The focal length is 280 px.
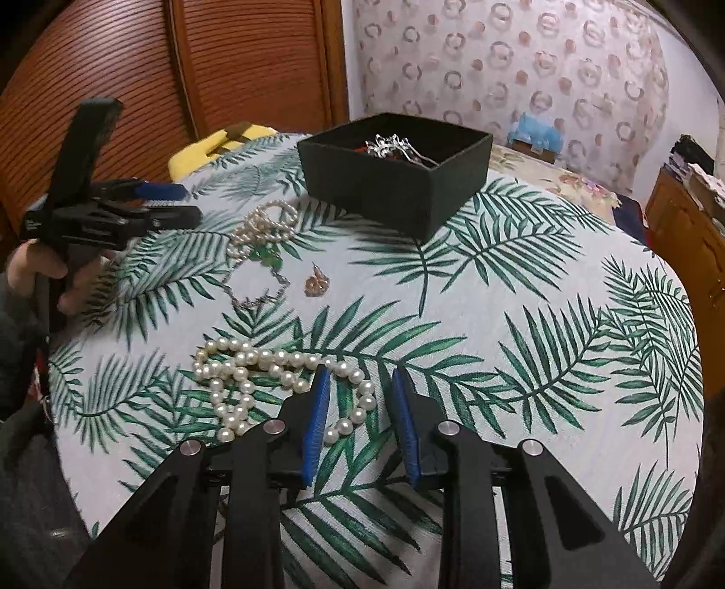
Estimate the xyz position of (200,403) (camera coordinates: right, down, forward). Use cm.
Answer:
(-8.7, 5.3, 12.8)

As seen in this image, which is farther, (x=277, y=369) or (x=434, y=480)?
(x=277, y=369)

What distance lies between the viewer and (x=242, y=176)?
1.007ft

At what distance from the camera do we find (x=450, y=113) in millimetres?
1613

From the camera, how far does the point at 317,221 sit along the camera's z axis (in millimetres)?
219

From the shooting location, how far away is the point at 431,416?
0.09m

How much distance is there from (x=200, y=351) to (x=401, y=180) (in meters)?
0.16

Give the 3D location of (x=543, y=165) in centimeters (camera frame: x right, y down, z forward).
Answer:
(82.4, -63.7, 94.6)

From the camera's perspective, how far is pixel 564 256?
6.95 inches

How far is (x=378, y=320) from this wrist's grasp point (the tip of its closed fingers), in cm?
3.9

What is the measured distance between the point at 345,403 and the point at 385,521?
5.9cm

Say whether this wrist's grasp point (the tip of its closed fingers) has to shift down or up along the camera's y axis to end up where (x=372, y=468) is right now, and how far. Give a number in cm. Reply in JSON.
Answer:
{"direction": "down", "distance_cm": 3.4}

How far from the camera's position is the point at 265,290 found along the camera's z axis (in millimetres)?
175

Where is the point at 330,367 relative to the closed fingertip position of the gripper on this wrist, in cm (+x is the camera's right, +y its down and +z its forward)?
(-1.6, -0.6, 0.6)

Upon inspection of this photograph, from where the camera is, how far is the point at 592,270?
16.6 cm

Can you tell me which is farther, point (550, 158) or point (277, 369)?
point (550, 158)

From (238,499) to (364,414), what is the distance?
0.07 metres

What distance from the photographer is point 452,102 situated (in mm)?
1536

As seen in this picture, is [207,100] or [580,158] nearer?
[207,100]

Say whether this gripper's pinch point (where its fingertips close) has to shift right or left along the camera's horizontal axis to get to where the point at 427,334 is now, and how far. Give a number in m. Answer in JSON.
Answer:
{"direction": "right", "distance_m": 0.034}

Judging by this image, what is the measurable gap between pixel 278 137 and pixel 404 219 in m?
0.35

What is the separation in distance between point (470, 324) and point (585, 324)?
0.09m

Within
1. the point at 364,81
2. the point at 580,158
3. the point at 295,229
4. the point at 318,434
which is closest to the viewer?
the point at 318,434

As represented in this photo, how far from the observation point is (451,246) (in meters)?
0.19

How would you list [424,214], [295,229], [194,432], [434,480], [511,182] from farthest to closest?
[511,182] > [295,229] > [424,214] > [194,432] > [434,480]

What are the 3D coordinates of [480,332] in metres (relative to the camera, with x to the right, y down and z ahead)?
(0.066, 0.015, 0.144)

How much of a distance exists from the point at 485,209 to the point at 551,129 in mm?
1903
